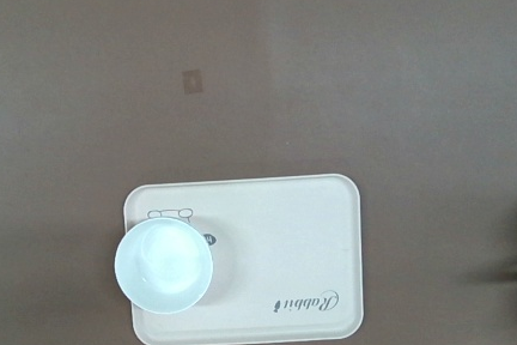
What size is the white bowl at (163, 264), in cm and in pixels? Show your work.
Real size ~ 11.9 cm
Edges: (115, 265), (212, 265)
Size in pixels = 212 - 115 = 97 px
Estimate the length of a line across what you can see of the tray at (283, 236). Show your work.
Real size ~ 22.1 cm
Edges: (240, 179), (250, 343)
Size in pixels = sqrt((250 - 240)**2 + (343 - 179)**2) = 164 px
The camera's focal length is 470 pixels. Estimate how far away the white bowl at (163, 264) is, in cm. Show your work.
Distance from the camera = focal length * real size / size in pixels = 470 * 11.9 / 97 = 57.7 cm
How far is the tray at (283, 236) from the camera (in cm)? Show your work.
Distance from the camera = focal length * real size / size in pixels = 470 * 22.1 / 164 = 63.3 cm
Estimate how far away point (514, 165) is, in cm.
59.6
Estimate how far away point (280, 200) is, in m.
0.607
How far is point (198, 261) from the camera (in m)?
0.591
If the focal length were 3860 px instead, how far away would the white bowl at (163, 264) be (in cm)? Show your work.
Distance from the camera = focal length * real size / size in pixels = 3860 * 11.9 / 97 = 473.5 cm
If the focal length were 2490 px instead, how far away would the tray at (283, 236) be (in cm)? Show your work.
Distance from the camera = focal length * real size / size in pixels = 2490 * 22.1 / 164 = 335.5 cm
